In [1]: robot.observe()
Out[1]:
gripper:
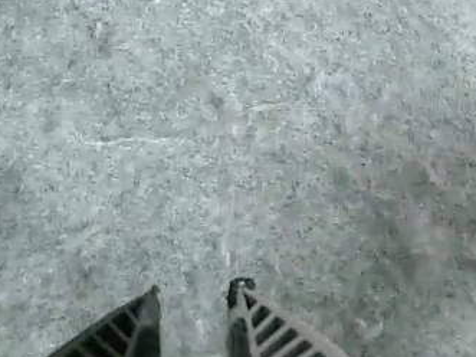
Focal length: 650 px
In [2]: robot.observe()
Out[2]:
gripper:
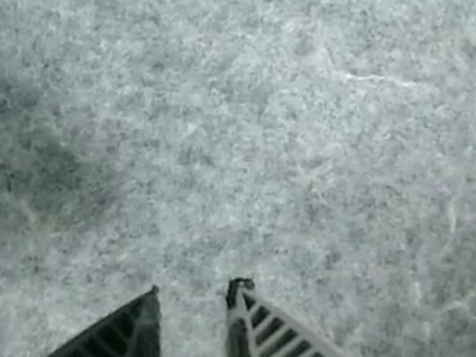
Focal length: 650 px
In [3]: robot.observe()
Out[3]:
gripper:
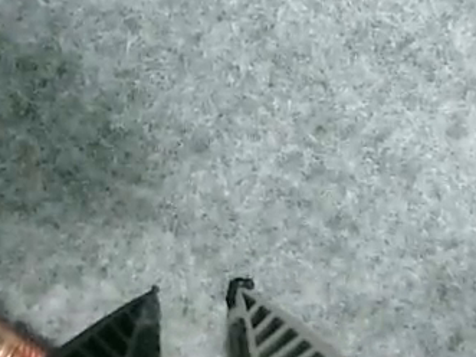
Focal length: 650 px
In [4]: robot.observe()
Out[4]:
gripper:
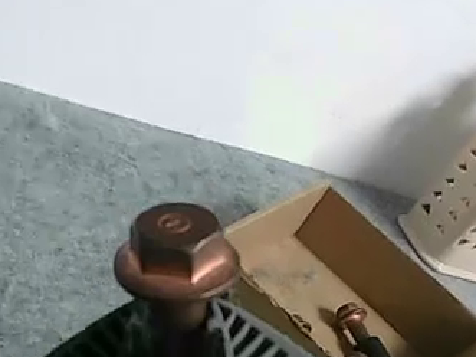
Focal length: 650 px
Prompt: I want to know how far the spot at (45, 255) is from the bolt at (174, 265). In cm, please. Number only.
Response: 24.3

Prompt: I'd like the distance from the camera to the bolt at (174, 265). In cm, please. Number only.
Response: 10.3

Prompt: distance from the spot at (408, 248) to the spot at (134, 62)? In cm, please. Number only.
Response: 30.0

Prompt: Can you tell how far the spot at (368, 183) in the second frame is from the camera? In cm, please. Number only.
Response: 19.0

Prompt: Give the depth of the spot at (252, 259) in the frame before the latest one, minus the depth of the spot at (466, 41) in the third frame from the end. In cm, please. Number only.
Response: -4.9

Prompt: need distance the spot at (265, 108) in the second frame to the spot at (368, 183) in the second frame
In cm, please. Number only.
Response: 3.8

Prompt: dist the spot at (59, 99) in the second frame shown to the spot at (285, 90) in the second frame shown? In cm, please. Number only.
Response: 6.3

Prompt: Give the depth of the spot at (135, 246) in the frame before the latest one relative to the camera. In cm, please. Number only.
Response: 15.3

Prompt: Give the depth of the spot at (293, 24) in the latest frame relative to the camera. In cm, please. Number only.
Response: 48.9

